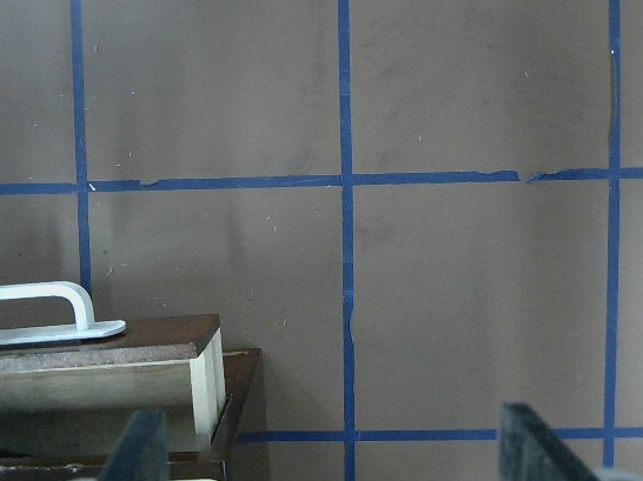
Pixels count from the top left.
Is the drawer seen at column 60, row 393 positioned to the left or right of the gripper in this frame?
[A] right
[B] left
B
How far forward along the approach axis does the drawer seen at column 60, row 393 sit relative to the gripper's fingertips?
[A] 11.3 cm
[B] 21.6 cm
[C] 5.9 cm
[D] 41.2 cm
B
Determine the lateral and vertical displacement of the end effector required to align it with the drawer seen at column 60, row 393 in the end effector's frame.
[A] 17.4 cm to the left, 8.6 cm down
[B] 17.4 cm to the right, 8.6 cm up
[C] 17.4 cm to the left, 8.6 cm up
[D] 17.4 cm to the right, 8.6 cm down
A
